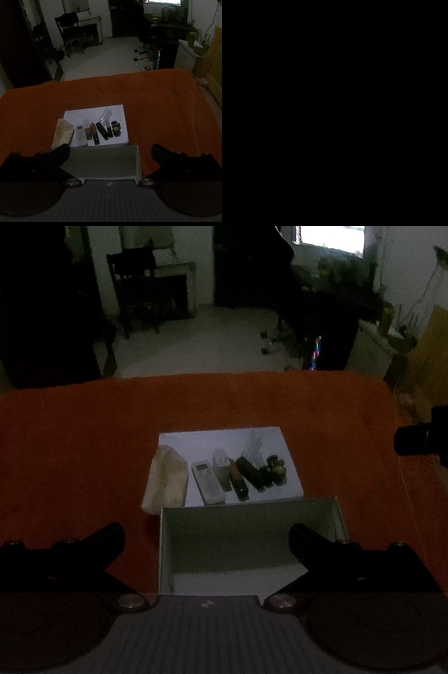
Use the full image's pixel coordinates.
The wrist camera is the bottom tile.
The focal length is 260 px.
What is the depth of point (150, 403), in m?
0.85
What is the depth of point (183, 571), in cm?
50.1
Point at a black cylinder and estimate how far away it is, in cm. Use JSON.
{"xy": [250, 474], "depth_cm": 60.6}
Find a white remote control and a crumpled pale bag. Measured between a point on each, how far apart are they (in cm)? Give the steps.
White remote control: at (207, 482), depth ≈ 58.8 cm
Crumpled pale bag: at (168, 482), depth ≈ 55.7 cm
Gap across the image ≈ 8.4 cm
Depth gap = 58.8 − 55.7 = 3.1 cm
Distance = √(gap across the image² + depth gap²) = √(8.4² + 3.1²) = 9.0 cm
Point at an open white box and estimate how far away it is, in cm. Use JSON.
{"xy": [246, 536], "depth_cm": 54.5}
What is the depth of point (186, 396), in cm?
86.4
